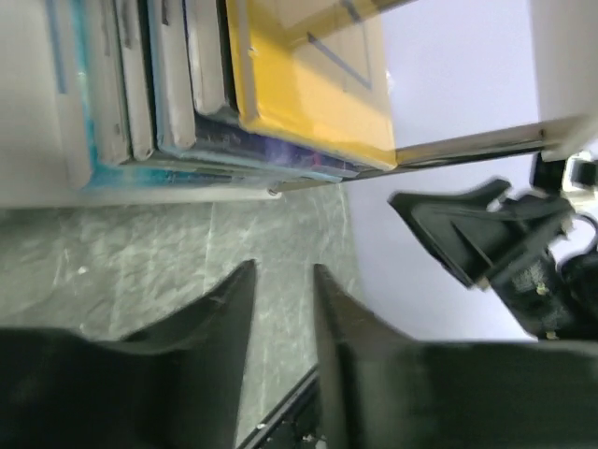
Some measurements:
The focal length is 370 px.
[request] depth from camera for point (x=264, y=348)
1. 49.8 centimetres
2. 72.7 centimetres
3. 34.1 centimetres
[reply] 1
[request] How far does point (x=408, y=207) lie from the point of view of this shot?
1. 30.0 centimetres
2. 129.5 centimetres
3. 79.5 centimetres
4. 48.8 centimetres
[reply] 1
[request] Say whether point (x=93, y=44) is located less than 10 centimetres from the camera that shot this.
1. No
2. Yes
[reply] 1
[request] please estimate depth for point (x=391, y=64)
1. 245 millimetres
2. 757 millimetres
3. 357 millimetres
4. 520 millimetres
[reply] 2
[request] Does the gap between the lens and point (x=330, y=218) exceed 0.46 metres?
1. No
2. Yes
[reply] 2
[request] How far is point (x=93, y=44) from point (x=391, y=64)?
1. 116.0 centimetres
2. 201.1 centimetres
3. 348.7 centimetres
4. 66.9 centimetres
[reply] 4
